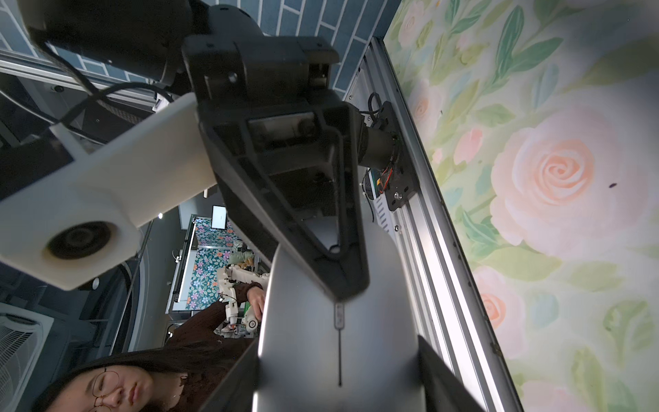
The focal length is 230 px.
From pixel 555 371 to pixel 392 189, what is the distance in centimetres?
27.4

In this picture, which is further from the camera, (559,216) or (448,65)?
(448,65)

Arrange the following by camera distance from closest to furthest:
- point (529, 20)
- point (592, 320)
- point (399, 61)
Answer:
point (592, 320)
point (529, 20)
point (399, 61)

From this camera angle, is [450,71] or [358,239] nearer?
[358,239]

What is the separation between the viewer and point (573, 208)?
18.3 cm

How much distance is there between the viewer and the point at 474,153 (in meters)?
0.268

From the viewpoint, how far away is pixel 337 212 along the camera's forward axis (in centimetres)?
10.2

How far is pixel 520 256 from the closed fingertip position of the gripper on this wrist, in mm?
211

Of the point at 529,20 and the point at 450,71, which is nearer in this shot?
the point at 529,20

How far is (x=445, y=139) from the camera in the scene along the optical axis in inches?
12.26

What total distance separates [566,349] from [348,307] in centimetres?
21.4

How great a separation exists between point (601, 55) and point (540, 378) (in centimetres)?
24.5

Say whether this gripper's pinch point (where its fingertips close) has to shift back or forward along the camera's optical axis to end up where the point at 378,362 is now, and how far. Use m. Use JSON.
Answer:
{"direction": "back", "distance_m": 0.022}

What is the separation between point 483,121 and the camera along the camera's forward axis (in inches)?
10.30

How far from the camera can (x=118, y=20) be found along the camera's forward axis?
0.122 metres

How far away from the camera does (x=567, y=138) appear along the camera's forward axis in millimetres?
190

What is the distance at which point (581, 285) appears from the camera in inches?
6.86

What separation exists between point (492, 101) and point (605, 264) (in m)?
0.175

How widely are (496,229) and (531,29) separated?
0.185 meters

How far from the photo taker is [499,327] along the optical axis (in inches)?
8.86

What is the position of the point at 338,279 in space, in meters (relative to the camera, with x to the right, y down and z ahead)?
(0.002, 0.022, 0.082)

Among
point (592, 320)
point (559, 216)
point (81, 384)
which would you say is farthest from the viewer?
point (81, 384)

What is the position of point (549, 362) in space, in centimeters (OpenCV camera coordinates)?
(17.7, 11.3, 18.7)

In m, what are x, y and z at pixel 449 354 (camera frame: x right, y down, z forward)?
(0.139, 0.156, 0.274)

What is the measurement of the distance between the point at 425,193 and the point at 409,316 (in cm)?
28.1

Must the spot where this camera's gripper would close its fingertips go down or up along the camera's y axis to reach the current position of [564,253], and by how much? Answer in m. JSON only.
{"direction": "up", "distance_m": 0.020}

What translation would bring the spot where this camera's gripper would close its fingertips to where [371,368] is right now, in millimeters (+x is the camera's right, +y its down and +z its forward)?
(11, -6, -24)
